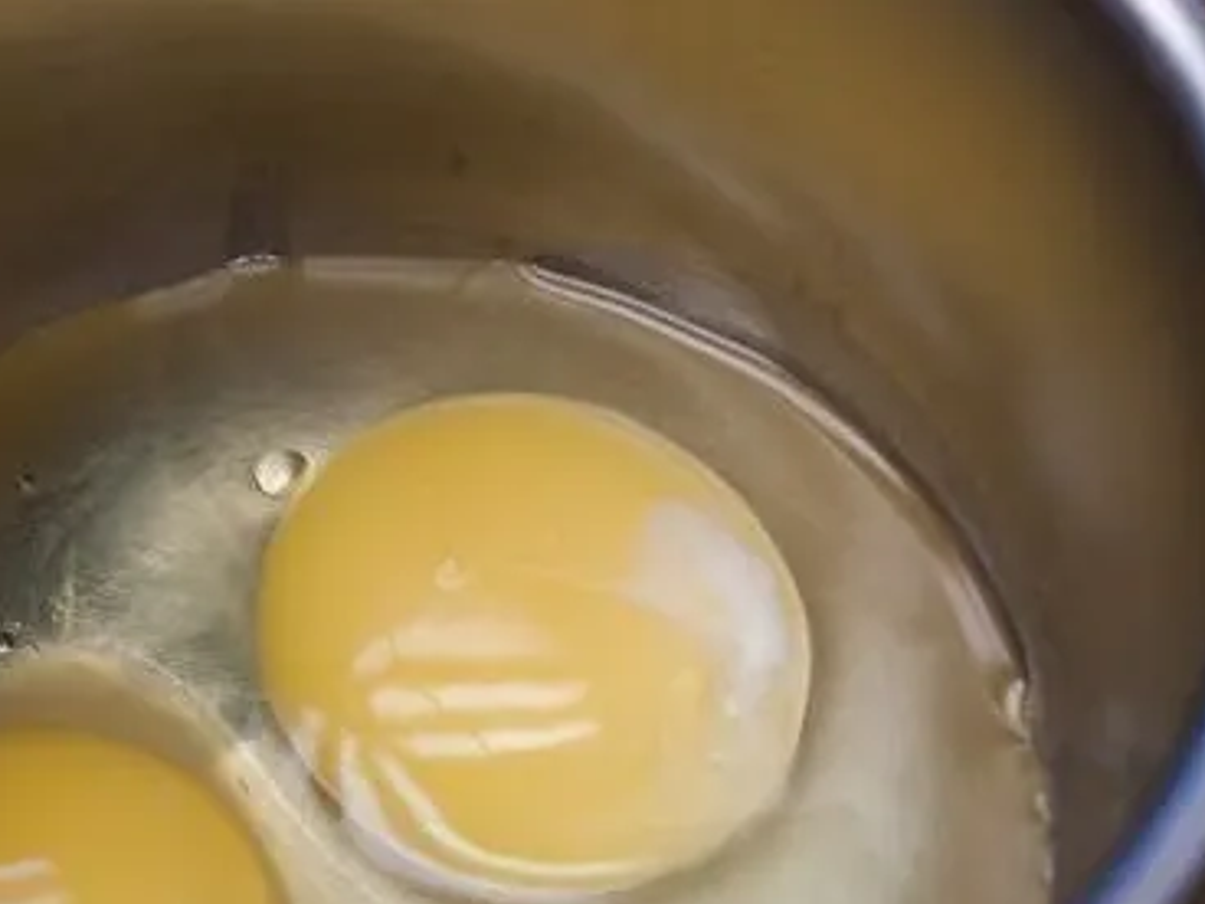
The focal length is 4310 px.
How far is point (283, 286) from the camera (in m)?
0.35
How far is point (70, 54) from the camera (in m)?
0.33
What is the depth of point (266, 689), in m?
0.32
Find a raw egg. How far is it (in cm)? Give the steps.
Location: (535, 650)
Edge pixels: (273, 545), (797, 748)
Apparent size = sqrt((797 - 273)^2 + (748 - 545)^2) = 562 px
Actual size: about 4.1 cm
Depth = focal length * actual size / apparent size = 4310 * 4.1 / 562 = 31.4 cm
